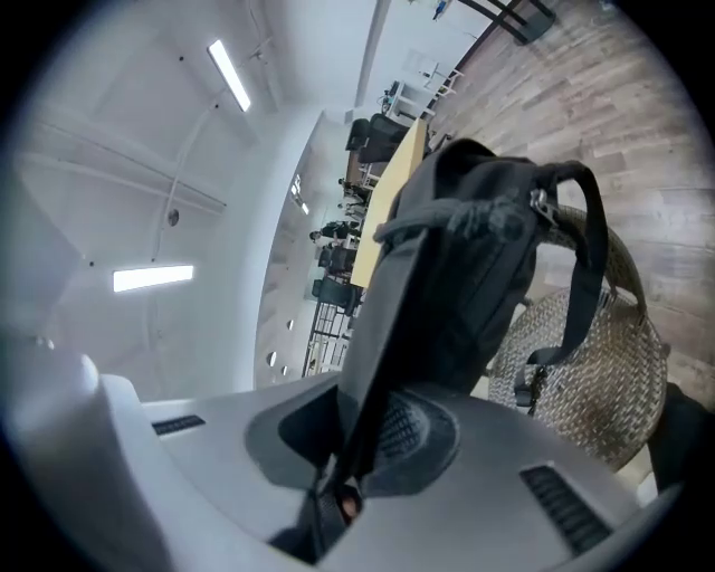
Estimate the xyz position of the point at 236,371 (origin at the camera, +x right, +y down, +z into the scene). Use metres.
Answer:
(-2.941, 2.041, 3.170)

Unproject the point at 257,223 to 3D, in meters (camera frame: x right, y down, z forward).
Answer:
(-2.027, -1.206, 2.885)

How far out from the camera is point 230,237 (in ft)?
9.222

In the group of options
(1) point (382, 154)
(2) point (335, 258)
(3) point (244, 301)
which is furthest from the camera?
(3) point (244, 301)

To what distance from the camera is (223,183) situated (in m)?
2.478

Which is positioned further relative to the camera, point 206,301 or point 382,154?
point 206,301

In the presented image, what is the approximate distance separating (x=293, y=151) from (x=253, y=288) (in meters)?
2.939

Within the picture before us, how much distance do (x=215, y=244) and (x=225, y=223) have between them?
464mm

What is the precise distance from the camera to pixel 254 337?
3.172 metres

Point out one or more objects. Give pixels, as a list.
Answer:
- bag [470, 279]
- woven seat [581, 381]

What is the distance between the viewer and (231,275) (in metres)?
2.916

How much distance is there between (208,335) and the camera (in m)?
2.923

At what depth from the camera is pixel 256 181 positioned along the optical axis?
2.734 m

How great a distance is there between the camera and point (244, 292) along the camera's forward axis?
301.2cm

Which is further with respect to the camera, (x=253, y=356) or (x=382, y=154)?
(x=253, y=356)

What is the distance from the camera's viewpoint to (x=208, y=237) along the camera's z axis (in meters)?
2.634

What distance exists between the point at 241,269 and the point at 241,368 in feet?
7.502

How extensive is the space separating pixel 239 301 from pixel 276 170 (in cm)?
277.0
